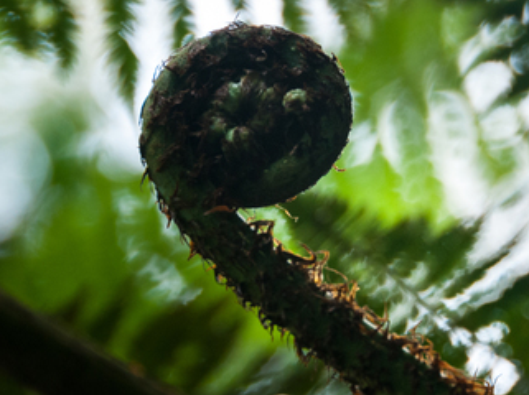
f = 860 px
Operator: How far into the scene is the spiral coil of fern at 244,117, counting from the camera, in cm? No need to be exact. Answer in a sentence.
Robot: It's 30 cm away.
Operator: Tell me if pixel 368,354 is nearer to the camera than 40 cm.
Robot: yes
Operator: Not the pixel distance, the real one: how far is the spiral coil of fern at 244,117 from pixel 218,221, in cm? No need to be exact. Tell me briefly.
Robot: Around 4 cm, point to point.
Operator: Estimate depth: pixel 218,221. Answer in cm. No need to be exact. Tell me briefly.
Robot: Depth: 29 cm.
